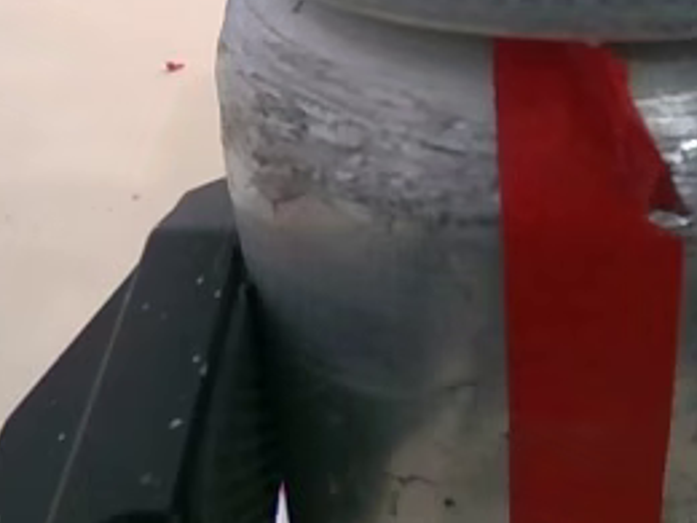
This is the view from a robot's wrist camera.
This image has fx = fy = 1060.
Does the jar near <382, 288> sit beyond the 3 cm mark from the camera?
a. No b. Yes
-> b
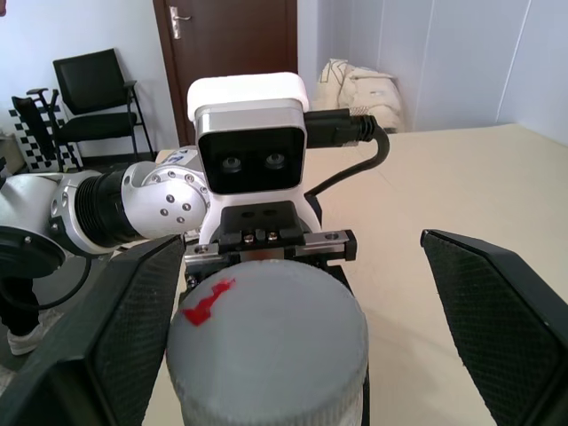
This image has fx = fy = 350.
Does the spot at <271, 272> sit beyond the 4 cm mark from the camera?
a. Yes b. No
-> a
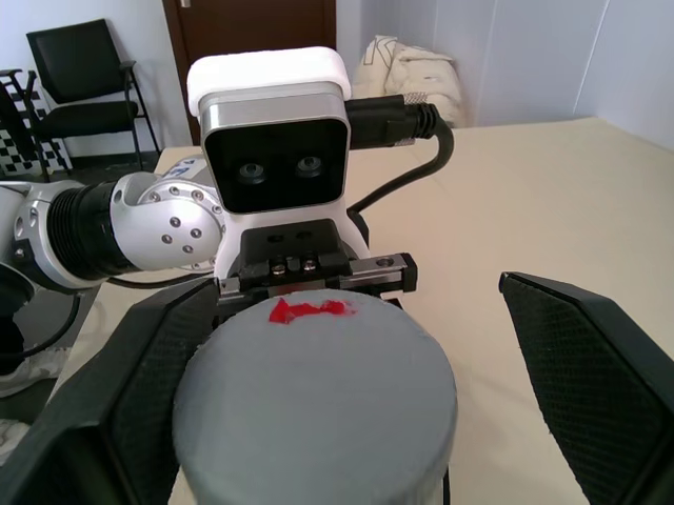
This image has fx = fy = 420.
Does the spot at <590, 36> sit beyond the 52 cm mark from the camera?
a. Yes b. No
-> a
